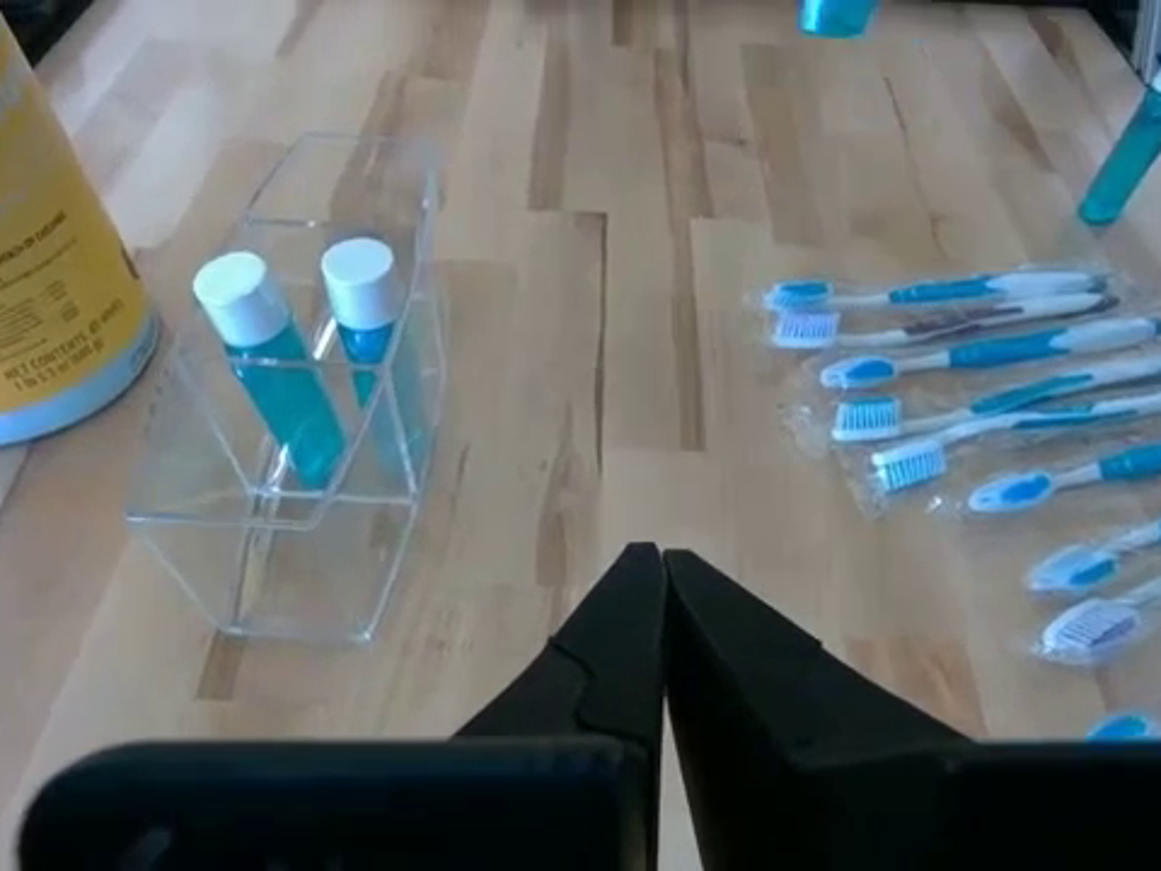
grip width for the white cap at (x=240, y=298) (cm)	2.1
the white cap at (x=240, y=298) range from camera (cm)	23.3
